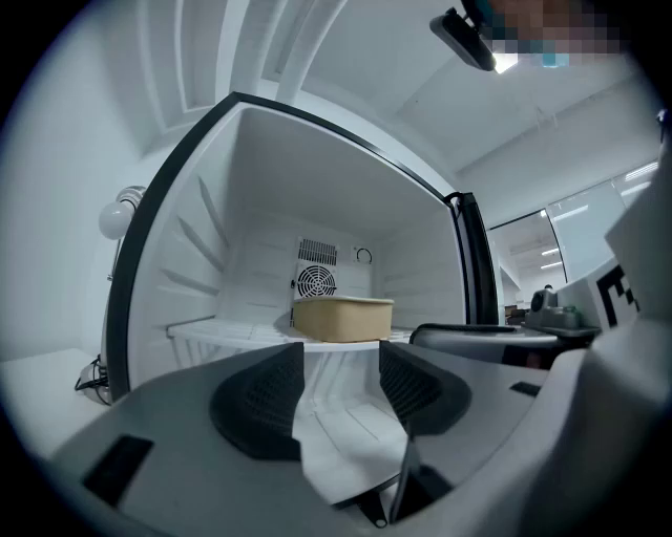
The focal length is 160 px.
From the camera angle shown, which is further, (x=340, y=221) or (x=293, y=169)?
(x=340, y=221)

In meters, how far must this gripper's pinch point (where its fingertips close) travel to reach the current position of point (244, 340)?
0.09

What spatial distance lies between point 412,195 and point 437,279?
0.16 m

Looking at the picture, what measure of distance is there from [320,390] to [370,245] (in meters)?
0.37

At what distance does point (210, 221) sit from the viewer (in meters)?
0.15

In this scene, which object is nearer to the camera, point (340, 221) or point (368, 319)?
point (368, 319)

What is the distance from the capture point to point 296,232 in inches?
13.15

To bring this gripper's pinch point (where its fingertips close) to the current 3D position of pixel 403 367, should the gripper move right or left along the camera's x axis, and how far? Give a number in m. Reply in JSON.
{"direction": "right", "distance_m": 0.023}

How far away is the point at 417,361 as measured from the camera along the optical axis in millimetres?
61

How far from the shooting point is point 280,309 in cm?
28.6

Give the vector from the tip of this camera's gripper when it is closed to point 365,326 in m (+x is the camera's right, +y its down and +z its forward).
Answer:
(0.022, 0.013, 0.058)

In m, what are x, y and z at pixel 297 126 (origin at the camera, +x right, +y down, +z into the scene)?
(-0.048, -0.167, 0.147)

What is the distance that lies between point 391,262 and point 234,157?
0.37 metres

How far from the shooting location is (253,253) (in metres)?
0.28

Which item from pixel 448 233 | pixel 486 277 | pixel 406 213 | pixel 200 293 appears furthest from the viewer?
pixel 406 213

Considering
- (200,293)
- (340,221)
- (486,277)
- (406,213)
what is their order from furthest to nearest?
1. (340,221)
2. (406,213)
3. (486,277)
4. (200,293)

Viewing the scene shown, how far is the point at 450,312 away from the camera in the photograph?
23.3cm

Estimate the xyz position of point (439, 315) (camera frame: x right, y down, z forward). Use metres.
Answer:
(0.180, 0.086, 0.250)

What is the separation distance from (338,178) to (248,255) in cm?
21.4

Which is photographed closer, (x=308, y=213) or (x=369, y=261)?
(x=308, y=213)

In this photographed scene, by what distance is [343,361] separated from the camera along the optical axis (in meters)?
0.32

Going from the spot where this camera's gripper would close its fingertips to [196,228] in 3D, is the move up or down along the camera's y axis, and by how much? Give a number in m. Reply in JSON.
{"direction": "up", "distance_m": 0.091}

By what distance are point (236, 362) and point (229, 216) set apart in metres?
0.22

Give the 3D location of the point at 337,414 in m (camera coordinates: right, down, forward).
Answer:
(-0.002, 0.275, 0.231)

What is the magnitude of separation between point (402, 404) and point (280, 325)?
262 mm

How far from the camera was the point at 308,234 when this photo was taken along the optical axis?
346mm

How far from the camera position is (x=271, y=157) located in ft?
0.61
